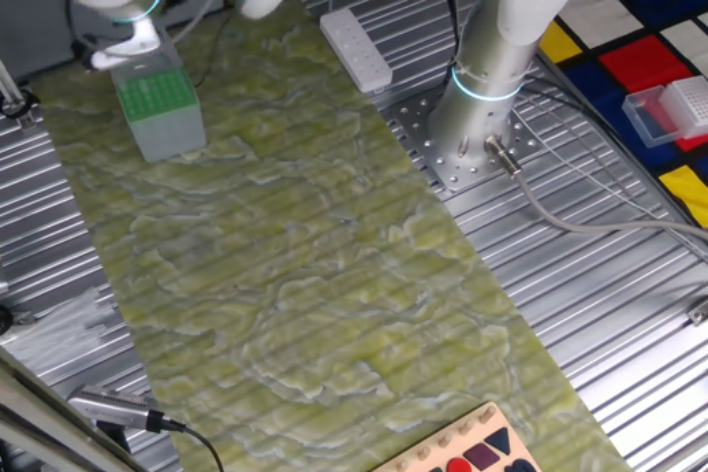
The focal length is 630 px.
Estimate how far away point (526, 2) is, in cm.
88.4
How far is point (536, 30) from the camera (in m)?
0.953
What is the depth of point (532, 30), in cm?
94.8
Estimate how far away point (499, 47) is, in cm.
97.5
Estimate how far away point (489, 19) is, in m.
0.949
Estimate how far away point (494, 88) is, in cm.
105.3
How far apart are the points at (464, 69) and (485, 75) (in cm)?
4.2
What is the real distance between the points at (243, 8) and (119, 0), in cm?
13.7
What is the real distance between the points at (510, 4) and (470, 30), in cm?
12.1
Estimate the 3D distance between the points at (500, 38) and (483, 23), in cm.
3.7
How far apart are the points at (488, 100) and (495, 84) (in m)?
0.040
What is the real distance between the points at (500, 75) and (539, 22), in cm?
11.2
